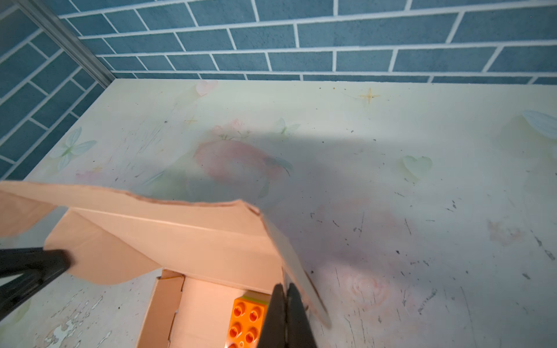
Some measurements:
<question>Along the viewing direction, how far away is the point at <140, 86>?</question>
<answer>approximately 488 millimetres</answer>
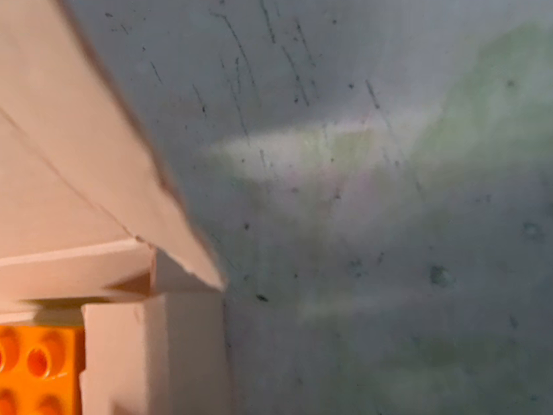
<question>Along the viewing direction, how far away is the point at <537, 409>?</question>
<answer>approximately 110 millimetres</answer>
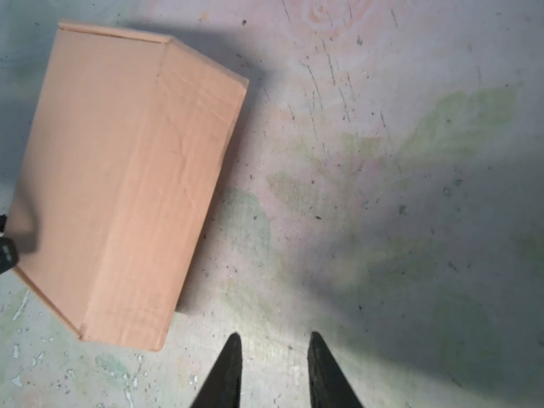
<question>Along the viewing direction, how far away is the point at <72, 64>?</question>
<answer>approximately 139 millimetres</answer>
